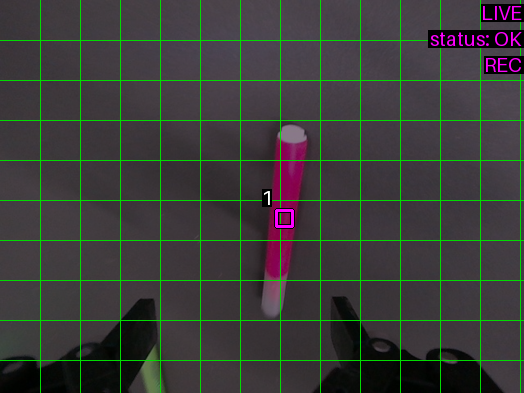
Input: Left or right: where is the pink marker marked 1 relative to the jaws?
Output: Right
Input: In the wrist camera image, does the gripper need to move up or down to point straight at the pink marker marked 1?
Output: Up
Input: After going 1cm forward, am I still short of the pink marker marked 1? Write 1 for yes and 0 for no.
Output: 1
